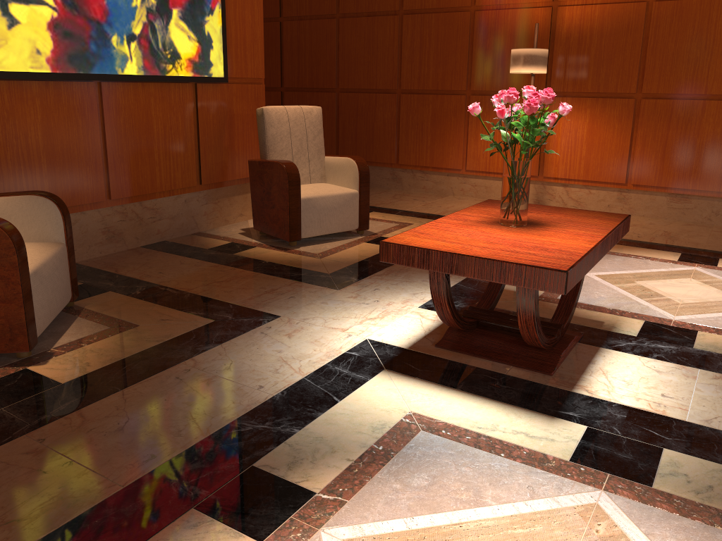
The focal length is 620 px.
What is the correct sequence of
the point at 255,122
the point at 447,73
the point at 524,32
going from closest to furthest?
the point at 255,122 < the point at 524,32 < the point at 447,73

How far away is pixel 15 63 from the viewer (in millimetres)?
3401

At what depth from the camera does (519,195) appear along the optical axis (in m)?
2.66

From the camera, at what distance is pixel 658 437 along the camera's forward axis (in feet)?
6.80

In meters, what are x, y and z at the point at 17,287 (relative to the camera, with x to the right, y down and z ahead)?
(-1.36, 0.17, 2.48)

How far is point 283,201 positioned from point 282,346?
71.3 inches

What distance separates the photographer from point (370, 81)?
22.5 feet

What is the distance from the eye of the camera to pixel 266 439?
203 centimetres

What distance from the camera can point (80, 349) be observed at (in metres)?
2.69

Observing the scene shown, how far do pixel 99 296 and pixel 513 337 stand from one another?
217 cm

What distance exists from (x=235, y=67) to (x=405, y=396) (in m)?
3.42

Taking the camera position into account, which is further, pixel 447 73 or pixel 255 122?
pixel 447 73

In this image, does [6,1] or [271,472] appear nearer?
[271,472]

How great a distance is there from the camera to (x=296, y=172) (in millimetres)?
4346

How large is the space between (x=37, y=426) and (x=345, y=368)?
3.68 ft

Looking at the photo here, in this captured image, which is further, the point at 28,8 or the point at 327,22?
the point at 327,22

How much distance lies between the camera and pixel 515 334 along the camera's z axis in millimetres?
2808

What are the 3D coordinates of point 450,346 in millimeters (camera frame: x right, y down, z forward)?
(395, 446, 2748)

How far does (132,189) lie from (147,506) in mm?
2931

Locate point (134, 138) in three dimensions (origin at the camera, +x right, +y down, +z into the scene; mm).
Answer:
(-1521, -719, 4191)

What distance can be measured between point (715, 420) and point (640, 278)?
175 centimetres

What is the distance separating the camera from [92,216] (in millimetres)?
4047

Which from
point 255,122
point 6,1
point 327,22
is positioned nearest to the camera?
point 6,1
